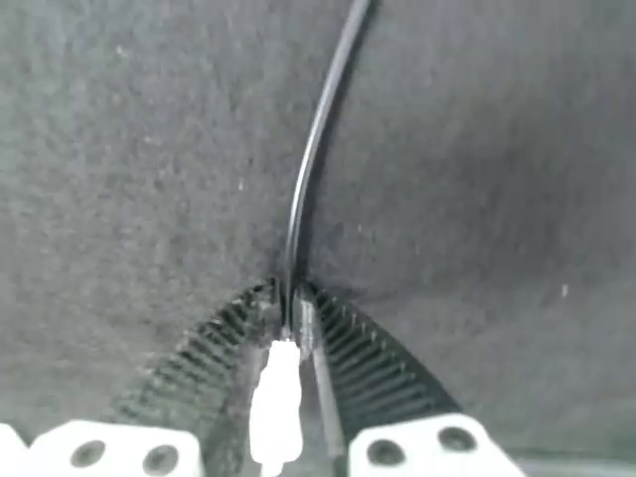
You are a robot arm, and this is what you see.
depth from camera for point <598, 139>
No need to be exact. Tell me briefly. Looking through the camera, point <598, 139> is about 9 centimeters away.
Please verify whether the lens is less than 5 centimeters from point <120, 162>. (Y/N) N
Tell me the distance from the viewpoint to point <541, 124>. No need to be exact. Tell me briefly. The depth of point <541, 124> is 9 centimeters.
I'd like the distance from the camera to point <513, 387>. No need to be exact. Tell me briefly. The camera is separated from point <513, 387> by 14 centimeters.
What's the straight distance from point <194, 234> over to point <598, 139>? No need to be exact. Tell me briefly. The real-world distance between point <194, 234> and point <598, 139> is approximately 9 centimeters.
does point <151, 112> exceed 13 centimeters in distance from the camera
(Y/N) N
